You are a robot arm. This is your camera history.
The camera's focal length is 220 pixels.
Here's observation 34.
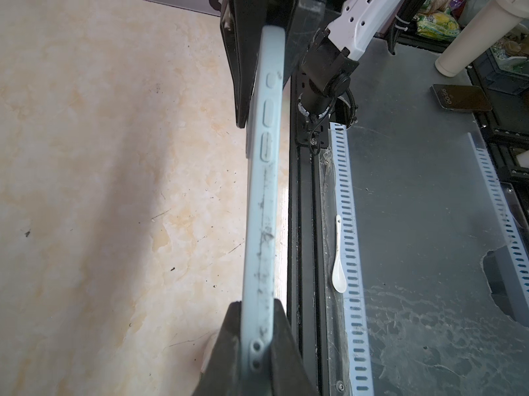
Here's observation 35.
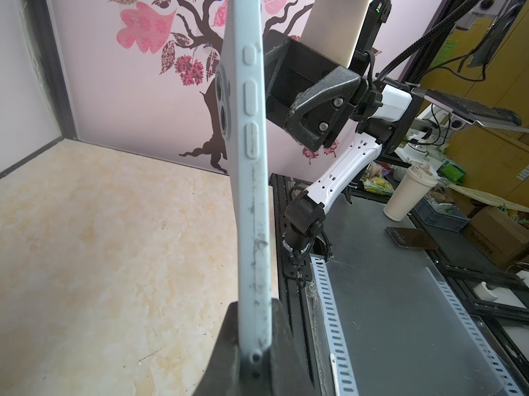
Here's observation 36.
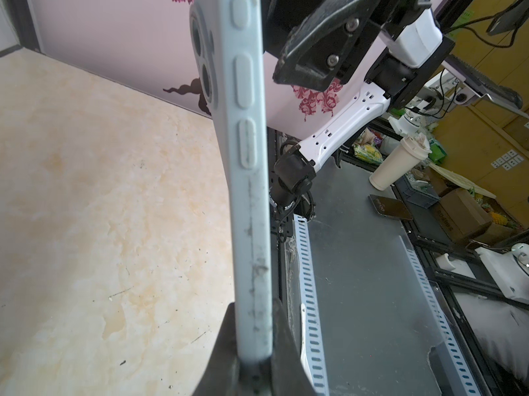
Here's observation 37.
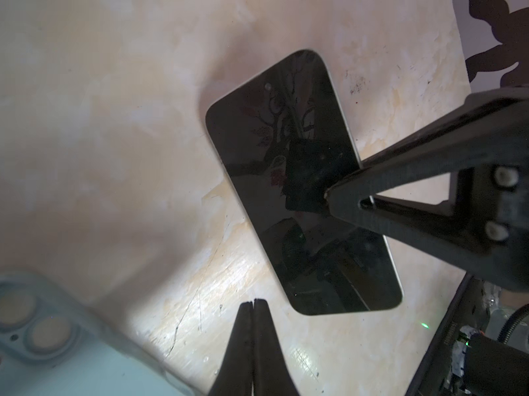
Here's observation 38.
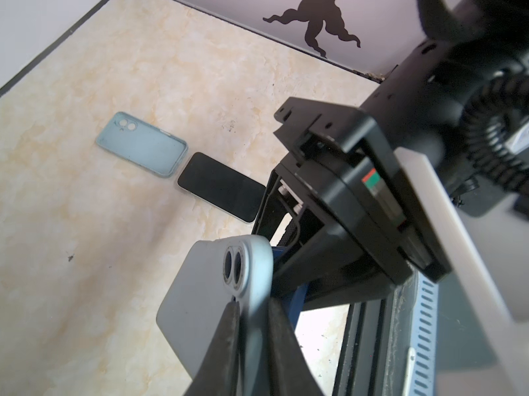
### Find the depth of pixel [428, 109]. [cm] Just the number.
9.5

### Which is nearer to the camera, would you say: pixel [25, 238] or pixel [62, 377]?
pixel [62, 377]

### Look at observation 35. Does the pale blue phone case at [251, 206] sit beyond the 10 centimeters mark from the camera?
no

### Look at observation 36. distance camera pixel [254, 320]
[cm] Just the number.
6.4

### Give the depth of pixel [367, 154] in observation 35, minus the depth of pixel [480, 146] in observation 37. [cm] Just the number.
41.9

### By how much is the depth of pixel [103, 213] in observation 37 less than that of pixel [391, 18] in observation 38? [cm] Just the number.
39.0

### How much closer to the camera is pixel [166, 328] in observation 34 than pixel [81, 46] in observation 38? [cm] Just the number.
12.3

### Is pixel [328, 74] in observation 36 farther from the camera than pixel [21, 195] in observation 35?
no

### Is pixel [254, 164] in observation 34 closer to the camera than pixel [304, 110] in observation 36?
yes

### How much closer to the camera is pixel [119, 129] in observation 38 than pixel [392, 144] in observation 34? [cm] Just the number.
13.7

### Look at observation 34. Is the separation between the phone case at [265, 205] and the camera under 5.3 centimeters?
no

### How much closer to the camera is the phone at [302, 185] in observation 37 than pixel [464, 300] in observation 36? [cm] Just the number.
53.5

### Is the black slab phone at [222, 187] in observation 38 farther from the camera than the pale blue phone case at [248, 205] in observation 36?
yes

